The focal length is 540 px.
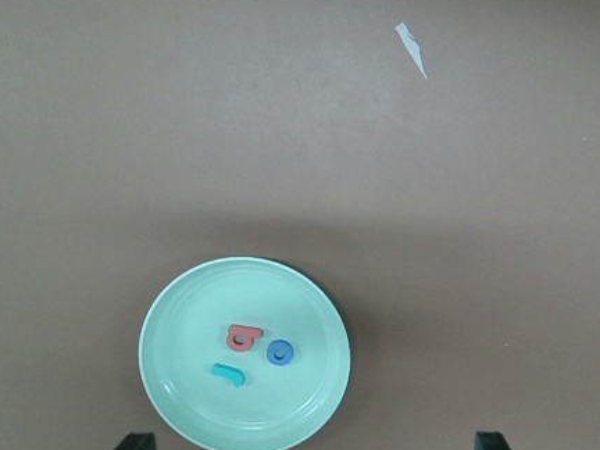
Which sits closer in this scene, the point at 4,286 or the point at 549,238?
the point at 549,238

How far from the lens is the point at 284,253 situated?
51.9 centimetres

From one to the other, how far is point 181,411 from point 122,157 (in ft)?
0.82

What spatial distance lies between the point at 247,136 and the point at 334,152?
81mm

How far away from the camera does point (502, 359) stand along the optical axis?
519 millimetres

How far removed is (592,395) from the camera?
0.52m

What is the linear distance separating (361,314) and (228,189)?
175 mm

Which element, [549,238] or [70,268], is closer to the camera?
[549,238]

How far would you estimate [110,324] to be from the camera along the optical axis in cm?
54.1

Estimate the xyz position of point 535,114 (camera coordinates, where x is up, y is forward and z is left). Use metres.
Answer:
(0.103, 0.484, -0.219)

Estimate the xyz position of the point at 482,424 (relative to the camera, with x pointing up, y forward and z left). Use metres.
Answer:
(-0.205, 0.530, -0.187)

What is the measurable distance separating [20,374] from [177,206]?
0.23 m

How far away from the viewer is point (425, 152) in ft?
1.63

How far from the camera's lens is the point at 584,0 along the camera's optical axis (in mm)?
467

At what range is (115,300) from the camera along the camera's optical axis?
0.54m

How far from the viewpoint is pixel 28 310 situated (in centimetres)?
54.5

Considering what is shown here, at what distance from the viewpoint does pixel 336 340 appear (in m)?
0.51

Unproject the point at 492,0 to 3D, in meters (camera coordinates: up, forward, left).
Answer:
(0.202, 0.473, -0.173)

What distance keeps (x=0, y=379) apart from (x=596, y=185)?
0.61 metres

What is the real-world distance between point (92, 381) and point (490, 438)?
1.626 ft
